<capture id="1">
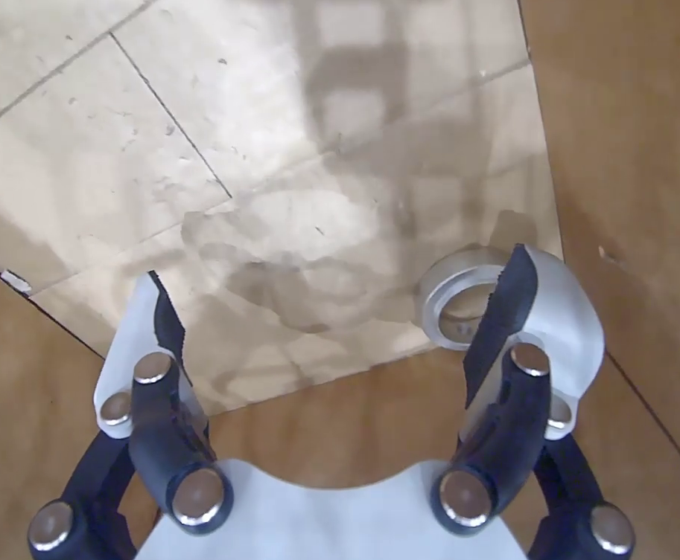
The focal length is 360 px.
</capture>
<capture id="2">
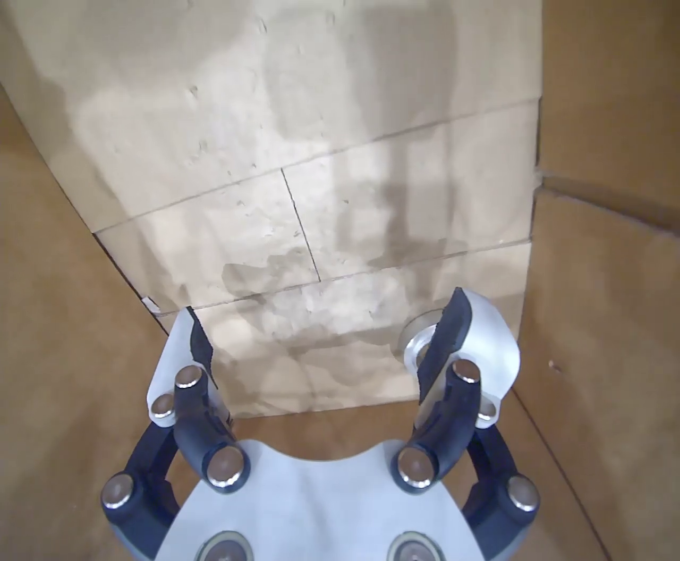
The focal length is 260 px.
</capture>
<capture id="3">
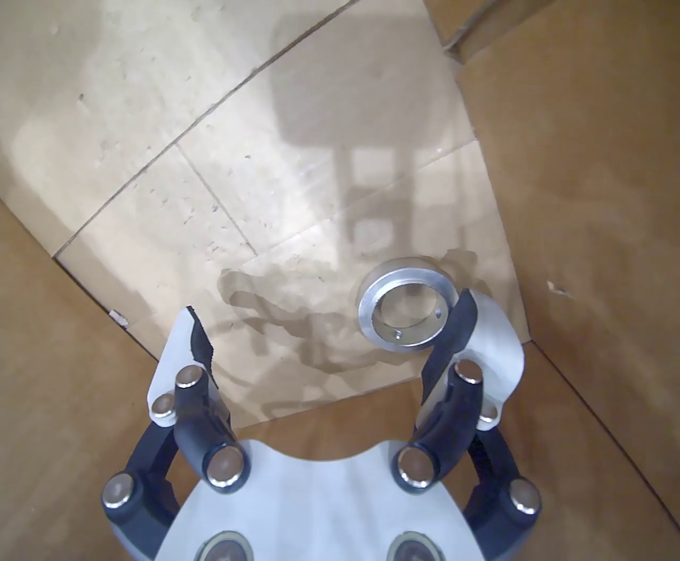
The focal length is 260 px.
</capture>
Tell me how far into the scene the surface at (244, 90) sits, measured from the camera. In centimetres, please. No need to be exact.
10 centimetres.

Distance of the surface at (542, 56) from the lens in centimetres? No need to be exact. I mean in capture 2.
9 centimetres.

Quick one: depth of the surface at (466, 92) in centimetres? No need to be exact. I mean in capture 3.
9 centimetres.

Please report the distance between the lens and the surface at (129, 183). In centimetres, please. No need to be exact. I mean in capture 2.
12 centimetres.

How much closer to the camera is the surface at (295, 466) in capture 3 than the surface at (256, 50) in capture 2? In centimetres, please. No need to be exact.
3 centimetres.

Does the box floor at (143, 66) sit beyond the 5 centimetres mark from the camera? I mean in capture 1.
Yes.

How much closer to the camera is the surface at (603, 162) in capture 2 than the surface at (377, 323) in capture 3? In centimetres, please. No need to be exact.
6 centimetres.

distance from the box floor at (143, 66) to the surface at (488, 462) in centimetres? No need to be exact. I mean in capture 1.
14 centimetres.

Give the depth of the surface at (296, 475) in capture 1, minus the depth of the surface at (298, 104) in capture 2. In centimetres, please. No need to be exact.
7 centimetres.

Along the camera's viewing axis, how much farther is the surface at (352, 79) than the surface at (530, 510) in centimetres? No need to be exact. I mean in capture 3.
4 centimetres.

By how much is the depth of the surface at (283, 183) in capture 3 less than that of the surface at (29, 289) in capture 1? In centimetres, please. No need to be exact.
4 centimetres.

